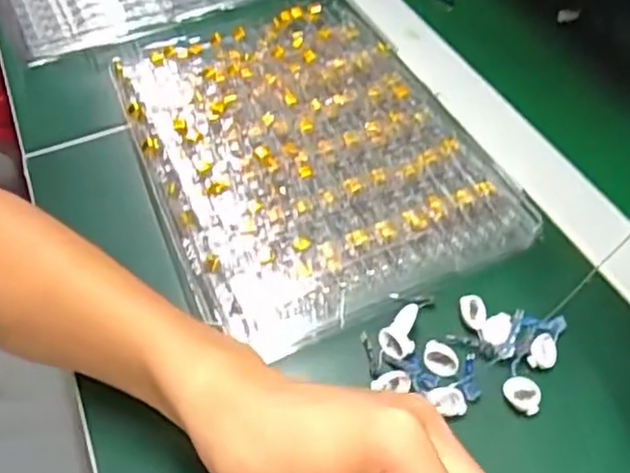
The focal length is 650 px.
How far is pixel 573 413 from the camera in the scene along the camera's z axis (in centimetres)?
33.0

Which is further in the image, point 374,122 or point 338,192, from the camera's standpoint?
point 374,122

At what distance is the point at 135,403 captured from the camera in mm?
316

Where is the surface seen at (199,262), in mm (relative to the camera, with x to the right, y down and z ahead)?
(-66, 14, 373)

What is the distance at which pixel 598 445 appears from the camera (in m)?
0.321

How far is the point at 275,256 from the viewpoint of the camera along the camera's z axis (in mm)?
372

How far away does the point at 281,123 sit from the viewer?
443 millimetres

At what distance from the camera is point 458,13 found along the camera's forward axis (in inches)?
23.69

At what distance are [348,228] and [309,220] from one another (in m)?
0.024

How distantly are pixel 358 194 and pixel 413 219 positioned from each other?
39 mm

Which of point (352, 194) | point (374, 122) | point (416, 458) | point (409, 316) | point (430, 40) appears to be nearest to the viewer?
point (416, 458)

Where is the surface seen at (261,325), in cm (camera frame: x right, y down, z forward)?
(-2.9, 4.9, 35.8)

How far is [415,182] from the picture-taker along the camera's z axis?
0.402 meters

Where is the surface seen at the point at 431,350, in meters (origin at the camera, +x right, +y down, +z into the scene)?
(0.061, 0.060, 0.341)

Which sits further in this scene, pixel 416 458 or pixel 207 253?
pixel 207 253

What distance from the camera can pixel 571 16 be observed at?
1.869 ft

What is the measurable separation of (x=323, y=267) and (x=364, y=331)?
0.042 metres

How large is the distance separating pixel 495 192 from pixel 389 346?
0.119 metres

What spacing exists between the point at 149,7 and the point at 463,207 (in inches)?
13.21

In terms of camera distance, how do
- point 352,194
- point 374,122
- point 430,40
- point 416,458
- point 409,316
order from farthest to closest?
point 430,40, point 374,122, point 352,194, point 409,316, point 416,458

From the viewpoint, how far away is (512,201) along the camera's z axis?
394 mm

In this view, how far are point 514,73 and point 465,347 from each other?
0.373m

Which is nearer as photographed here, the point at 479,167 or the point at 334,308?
the point at 334,308
